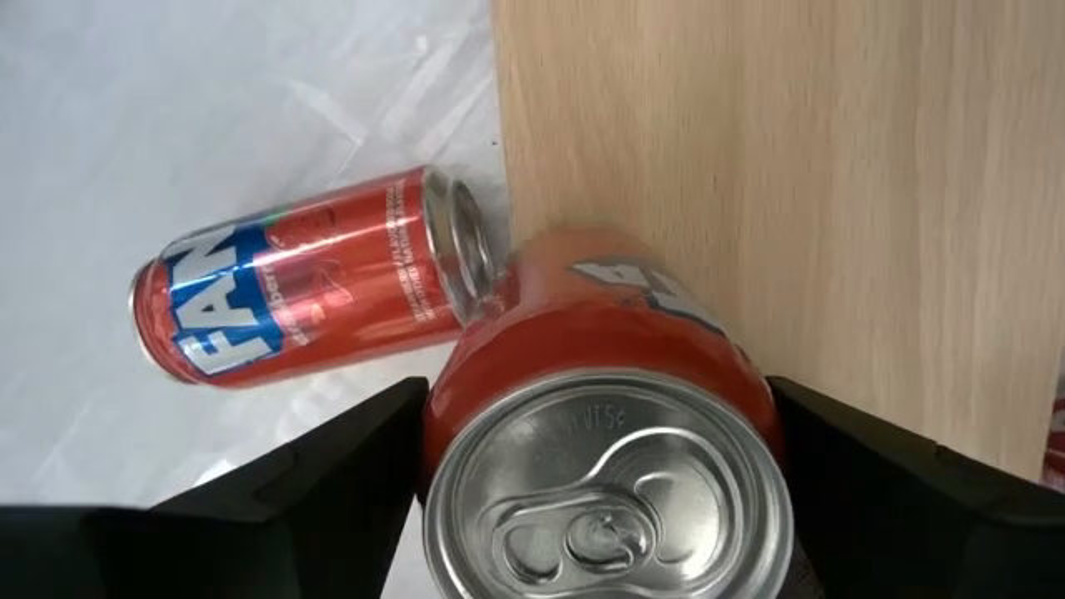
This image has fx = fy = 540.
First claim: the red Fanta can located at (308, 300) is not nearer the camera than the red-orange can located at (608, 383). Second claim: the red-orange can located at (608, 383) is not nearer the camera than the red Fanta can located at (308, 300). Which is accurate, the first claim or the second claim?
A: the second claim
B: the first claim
B: the first claim
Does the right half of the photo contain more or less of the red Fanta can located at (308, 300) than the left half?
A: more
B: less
B: less
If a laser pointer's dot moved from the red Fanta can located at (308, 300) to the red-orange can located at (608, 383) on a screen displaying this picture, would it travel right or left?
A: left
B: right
B: right
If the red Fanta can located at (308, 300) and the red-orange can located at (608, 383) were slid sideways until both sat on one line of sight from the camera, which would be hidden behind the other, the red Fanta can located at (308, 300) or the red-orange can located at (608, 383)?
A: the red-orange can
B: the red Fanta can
B: the red Fanta can
